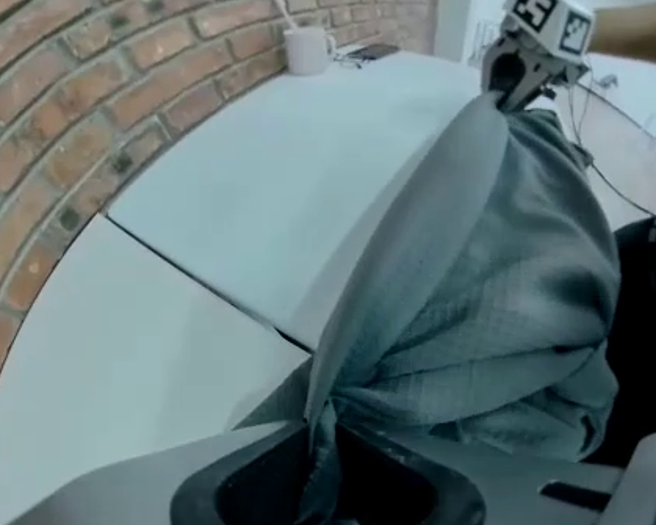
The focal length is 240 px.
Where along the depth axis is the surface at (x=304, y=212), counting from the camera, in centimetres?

21.3 centimetres

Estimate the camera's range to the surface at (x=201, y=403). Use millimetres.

123 millimetres

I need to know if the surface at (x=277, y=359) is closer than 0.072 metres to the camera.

no

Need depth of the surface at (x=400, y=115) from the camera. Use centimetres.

30.7 centimetres

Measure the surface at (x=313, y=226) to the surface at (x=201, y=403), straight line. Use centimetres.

16.2 centimetres

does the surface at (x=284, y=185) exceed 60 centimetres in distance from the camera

no

